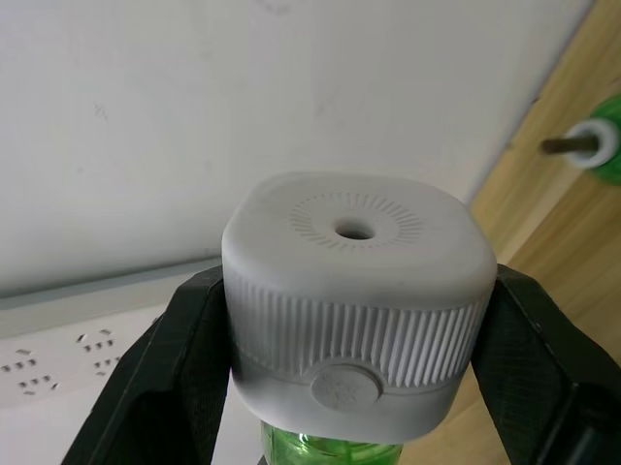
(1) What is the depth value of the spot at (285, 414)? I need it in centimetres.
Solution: 7.9
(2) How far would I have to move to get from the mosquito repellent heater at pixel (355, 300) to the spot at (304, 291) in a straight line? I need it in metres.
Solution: 0.009
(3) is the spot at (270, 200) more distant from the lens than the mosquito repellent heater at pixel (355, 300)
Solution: Yep
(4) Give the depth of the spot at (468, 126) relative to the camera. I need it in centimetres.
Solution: 24.6
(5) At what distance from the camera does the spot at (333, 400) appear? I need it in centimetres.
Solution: 7.4
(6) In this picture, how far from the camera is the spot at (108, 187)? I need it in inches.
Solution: 7.8
